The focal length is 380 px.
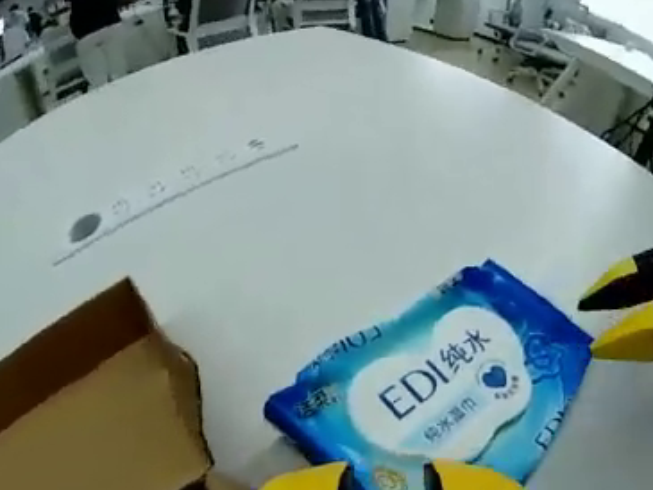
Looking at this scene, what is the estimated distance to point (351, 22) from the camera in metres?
2.804

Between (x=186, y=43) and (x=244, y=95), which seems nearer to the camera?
(x=244, y=95)

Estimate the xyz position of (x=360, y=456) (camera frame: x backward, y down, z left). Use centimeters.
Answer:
(-14.9, 9.3, -1.3)

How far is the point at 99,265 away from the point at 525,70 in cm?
386.9

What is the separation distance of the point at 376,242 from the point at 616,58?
2054 mm

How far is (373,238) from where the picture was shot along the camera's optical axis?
30.6 cm

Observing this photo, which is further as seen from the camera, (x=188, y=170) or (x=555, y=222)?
(x=188, y=170)

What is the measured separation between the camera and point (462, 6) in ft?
12.065

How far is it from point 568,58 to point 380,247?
3.504m

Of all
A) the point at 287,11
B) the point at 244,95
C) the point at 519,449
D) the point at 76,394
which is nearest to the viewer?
the point at 519,449

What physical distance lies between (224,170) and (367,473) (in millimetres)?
329

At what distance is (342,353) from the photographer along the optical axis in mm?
188

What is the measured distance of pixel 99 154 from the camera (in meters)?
0.452

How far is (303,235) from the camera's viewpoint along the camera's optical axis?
31.1 centimetres

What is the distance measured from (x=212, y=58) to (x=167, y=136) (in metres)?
0.395

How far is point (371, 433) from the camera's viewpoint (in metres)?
0.159

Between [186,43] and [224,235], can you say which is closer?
[224,235]

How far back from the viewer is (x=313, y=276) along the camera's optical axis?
27.9cm

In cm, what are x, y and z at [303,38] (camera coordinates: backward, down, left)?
(-83.1, -50.6, 7.6)

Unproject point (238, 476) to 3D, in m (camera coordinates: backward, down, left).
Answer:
(-0.176, 0.123, 0.053)

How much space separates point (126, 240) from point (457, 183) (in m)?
0.324

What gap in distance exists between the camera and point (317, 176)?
0.374 m

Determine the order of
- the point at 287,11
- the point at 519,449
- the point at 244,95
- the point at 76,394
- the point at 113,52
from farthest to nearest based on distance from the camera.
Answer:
the point at 287,11 → the point at 113,52 → the point at 244,95 → the point at 76,394 → the point at 519,449
